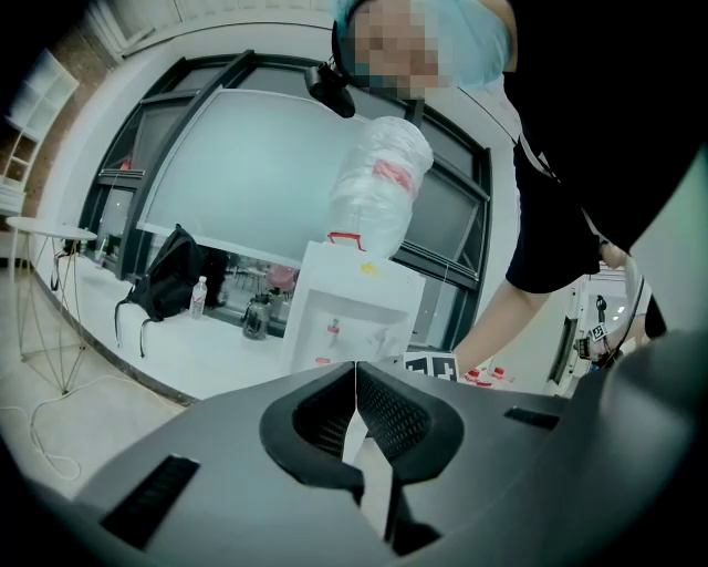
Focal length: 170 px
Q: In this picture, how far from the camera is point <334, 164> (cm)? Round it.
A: 105 centimeters, roughly.
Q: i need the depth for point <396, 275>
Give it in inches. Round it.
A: 17 inches from the camera.
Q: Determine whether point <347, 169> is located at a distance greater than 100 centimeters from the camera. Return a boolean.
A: false
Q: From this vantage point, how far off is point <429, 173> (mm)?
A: 1204 millimeters or so.
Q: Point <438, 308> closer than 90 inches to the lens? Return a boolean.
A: true
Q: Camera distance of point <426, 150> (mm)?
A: Roughly 458 millimeters.
